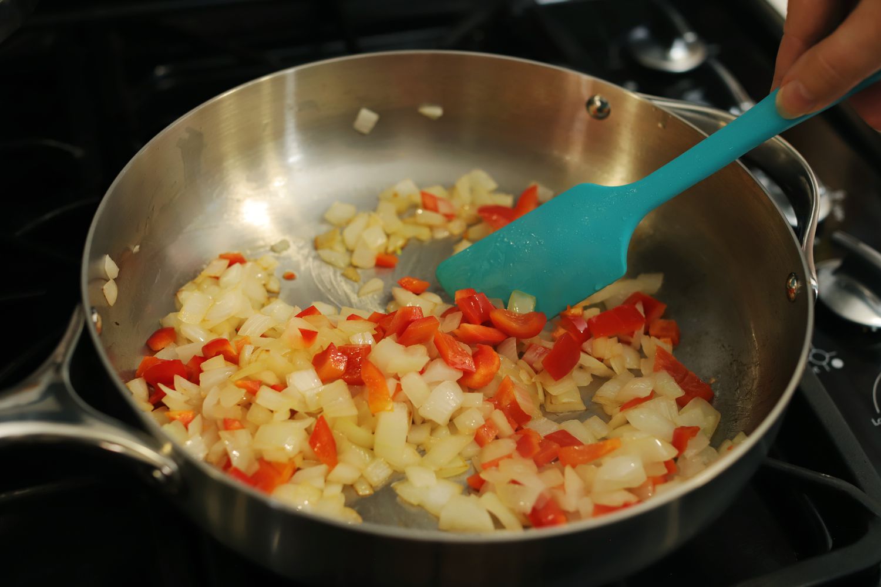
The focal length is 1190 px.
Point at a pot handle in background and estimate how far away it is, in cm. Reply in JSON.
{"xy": [772, 165], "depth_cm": 50.2}
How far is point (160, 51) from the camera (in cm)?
62.7
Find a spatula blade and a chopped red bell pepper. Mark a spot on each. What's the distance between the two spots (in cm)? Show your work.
Spatula blade: at (551, 251), depth ~ 50.8 cm
Chopped red bell pepper: at (588, 451), depth ~ 45.1 cm
Gap in the image plane ~ 7.8 cm
Depth gap = 50.8 - 45.1 = 5.7 cm
Total distance = sqrt(gap in the image plane**2 + depth gap**2) = sqrt(7.8**2 + 5.7**2) = 9.7 cm
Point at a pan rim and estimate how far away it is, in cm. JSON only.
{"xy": [434, 535], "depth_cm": 36.5}
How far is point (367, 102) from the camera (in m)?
0.574
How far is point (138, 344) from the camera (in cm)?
49.3
